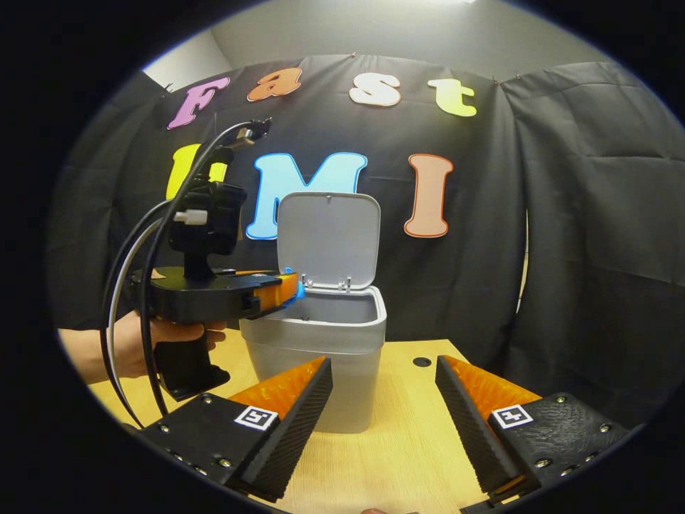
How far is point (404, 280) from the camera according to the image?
27.08 inches

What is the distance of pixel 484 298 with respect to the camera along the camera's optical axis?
2.215ft

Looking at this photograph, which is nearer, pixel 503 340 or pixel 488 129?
pixel 488 129

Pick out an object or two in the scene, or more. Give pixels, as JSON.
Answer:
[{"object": "wooden bench", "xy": [396, 457]}]

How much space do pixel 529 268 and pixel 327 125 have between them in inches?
33.23

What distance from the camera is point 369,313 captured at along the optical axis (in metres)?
0.409

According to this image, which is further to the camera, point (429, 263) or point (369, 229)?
point (429, 263)

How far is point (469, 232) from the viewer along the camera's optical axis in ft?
2.174

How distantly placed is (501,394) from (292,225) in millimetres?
397

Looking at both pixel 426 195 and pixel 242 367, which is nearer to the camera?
pixel 242 367

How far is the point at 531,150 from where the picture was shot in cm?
49.1

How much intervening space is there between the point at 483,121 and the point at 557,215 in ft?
1.621

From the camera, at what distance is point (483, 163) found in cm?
61.8

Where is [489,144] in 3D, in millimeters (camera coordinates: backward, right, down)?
(-595, 504, -477)

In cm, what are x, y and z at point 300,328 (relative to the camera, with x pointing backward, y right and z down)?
(-22.3, -4.6, 8.2)

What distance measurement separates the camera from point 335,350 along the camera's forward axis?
0.227 metres

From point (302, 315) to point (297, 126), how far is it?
631 millimetres

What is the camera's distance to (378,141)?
615mm
